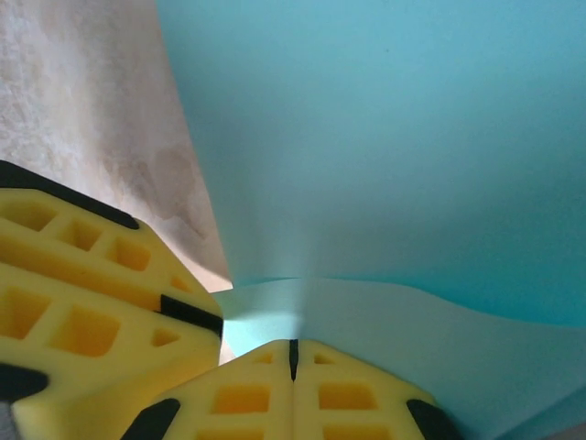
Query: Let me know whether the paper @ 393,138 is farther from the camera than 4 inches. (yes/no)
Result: No.
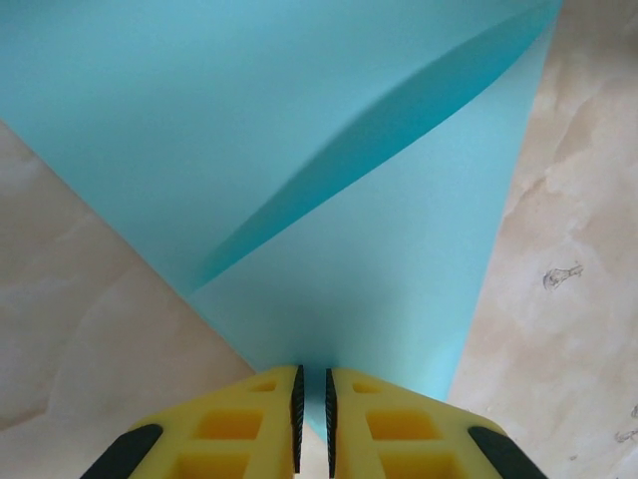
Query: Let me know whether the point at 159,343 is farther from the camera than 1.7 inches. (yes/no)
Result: Yes.
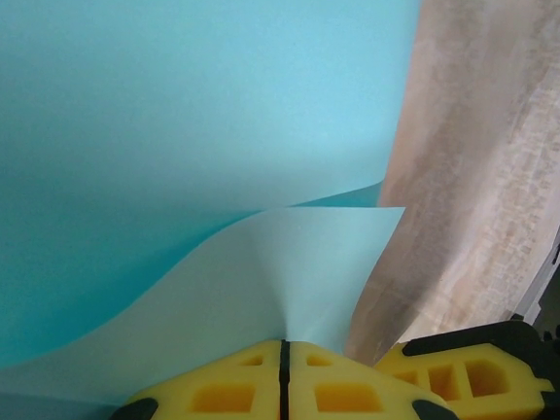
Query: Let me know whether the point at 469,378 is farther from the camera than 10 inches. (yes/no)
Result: No.
